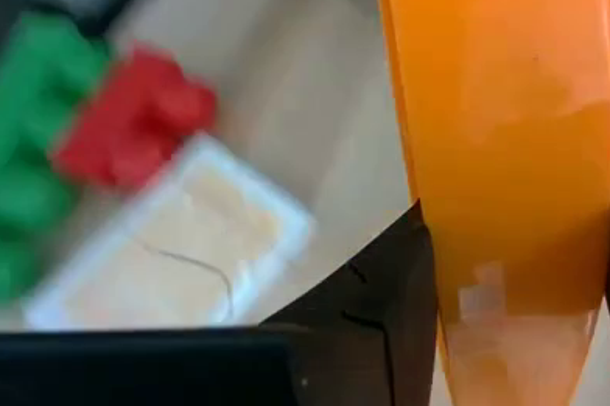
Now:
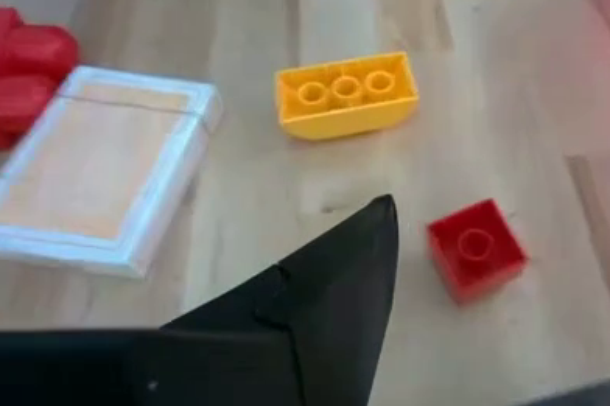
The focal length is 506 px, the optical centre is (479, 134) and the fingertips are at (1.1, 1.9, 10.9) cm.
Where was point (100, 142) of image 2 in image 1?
[186, 255]
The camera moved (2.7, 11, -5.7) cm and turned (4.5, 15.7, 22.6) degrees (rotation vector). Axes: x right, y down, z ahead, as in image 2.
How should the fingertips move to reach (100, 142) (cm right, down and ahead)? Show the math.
In image 1: (186, 255)
Lens distortion: small
With the camera's turn undone = (186, 255) rotated by (-4.5, -15.7, -22.6) degrees = (53, 492)
Parallax in y = 492 - 142 = 350 px
Pixels from centre = 492 - 134 = 358 px
Depth = (focal length * move down - pixels from centre * move ahead) / parallax = (506 * 11 - 358 * (-5.7)) / 350 = (5566 - (-2040.6)) / 350 = 7606.6 / 350 = 21.7 cm
Right of the camera ≈ -16.5 cm
Down from the camera ≈ 0.3 cm
From the fingertips = (right, down, depth) - fingertips = (-16.5, 0.3, 21.7) - (1.1, 1.9, 10.9) = (-17.6, -1.6, 10.8) cm
Between the fingers? no
